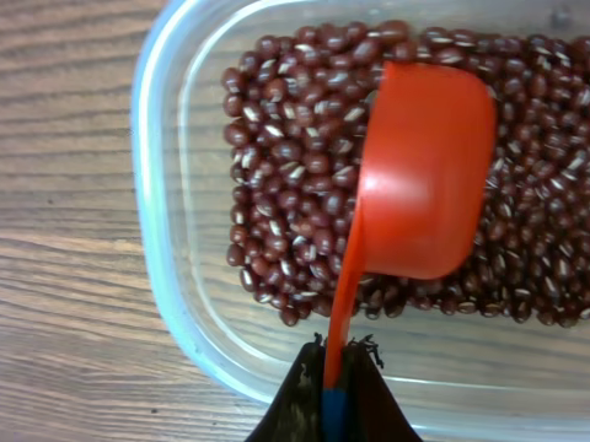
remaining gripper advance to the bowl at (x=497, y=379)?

The approach depth from the fingertips to the bowl is about 2.4 inches.

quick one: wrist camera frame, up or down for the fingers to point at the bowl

In image space, the end effector points at the bowl after moving down.

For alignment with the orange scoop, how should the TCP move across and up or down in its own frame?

Pointing the fingers straight at the orange scoop calls for a shift of 1.0 inches to the right and 1.6 inches up.

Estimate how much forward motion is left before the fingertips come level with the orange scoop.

The axial distance from the jaws to the orange scoop is 0.9 inches.

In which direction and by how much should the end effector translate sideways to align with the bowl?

The lateral shift required before the jaws line up with the bowl is 2.7 inches to the right.

